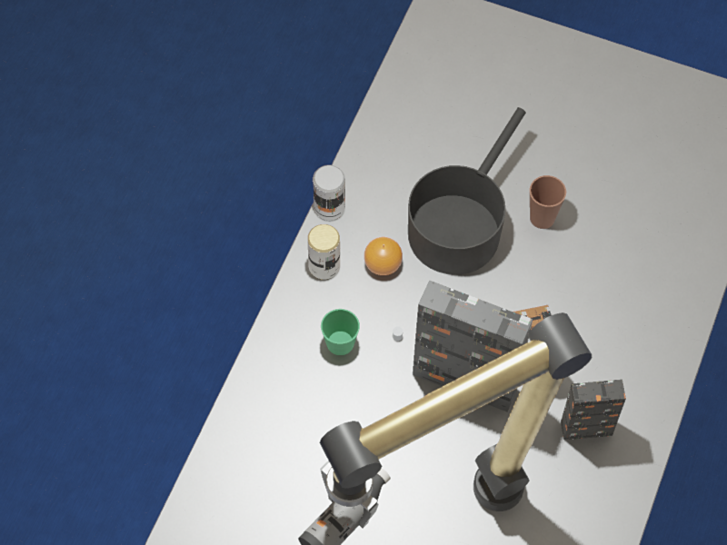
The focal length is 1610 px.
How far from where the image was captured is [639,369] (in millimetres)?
3248

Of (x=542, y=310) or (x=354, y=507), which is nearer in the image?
(x=354, y=507)

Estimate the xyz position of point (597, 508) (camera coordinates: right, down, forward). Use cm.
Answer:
(45.1, 45.5, 310.5)

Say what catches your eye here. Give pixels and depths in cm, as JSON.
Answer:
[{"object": "bottle", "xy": [340, 519], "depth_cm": 279.6}, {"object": "box", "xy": [592, 409], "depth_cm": 304.9}]

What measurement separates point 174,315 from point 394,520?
1.412m

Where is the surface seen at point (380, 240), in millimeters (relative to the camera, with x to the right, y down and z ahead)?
(35, -66, 3305)

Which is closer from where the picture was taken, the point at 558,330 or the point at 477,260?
the point at 558,330

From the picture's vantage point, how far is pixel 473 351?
3039 millimetres

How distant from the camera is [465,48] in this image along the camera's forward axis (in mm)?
3627

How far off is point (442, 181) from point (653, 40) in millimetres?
1644

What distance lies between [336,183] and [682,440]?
137.6 centimetres

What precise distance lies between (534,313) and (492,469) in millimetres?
398

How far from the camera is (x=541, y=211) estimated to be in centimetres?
332.6

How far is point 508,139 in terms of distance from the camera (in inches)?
132.33

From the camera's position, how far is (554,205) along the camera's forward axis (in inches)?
130.01

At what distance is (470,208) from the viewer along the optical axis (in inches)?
134.69

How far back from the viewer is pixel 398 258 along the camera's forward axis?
10.831 ft
